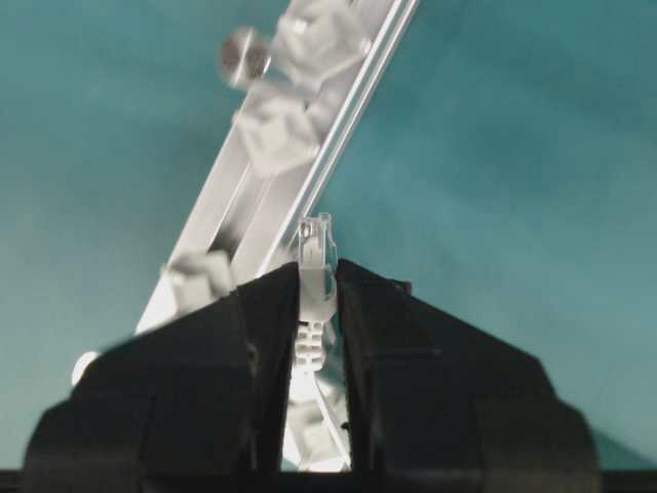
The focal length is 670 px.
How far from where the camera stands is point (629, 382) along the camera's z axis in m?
0.21

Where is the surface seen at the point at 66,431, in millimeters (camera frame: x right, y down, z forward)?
(-27, 19, 70)

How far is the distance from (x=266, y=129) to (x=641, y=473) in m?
0.14

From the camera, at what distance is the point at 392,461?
6.9 centimetres

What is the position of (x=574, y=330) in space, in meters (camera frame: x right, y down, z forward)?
(0.080, 0.024, 0.215)

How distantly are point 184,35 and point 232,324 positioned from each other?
0.17 metres

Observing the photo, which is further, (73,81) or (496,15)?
(73,81)

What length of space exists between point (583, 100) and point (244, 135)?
0.10 meters

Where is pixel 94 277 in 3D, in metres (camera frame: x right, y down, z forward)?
(-0.088, 0.008, 0.256)

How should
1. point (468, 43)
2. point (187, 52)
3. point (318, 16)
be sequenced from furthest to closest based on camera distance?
point (187, 52) > point (468, 43) > point (318, 16)

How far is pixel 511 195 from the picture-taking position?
214mm

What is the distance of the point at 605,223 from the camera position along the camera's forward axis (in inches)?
8.22

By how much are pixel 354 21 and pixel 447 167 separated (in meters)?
0.06

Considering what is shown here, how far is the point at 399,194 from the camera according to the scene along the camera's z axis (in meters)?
0.22

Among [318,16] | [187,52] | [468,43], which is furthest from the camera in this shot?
[187,52]

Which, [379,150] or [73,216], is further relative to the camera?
[73,216]

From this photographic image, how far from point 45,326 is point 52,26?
0.12m

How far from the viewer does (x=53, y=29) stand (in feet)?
0.82

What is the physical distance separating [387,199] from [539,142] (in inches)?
2.03

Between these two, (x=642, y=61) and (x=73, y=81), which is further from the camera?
(x=73, y=81)

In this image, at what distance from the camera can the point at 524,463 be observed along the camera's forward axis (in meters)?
0.07

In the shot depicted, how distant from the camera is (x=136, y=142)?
0.811 feet

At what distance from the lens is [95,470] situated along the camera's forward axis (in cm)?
6.7
